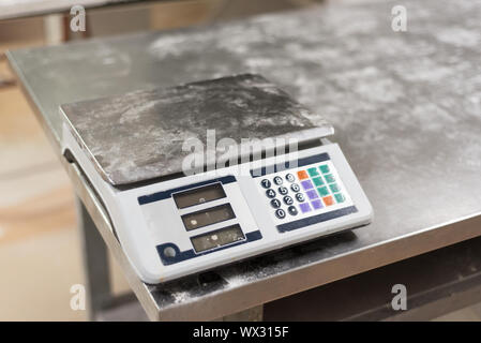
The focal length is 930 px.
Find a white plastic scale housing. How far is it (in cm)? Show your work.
Position in the image: (244, 197)
Opposite edges: (111, 219), (366, 199)
Apparent span = √((366 − 111)² + (219 − 199)²) = 256 px
Actual span ≈ 30.1 cm
Depth = focal length × actual span / apparent span = 930 × 30.1 / 256 = 109.3 cm
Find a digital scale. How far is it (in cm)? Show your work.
Position in the image: (206, 192)
Opposite edges: (64, 153), (364, 194)
Apparent span = √((364 − 64)² + (194 − 153)²) = 303 px
Actual span ≈ 36.9 cm
Depth = focal length × actual span / apparent span = 930 × 36.9 / 303 = 113.3 cm
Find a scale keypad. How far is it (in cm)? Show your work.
Position in the image: (304, 191)
Opposite edges: (266, 195), (344, 188)
Apparent span = √((344 − 266)² + (195 − 188)²) = 78 px
Actual span ≈ 9.6 cm
Depth = focal length × actual span / apparent span = 930 × 9.6 / 78 = 114.5 cm
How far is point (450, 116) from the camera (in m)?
1.428
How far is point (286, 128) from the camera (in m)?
1.200
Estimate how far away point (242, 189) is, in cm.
111.8
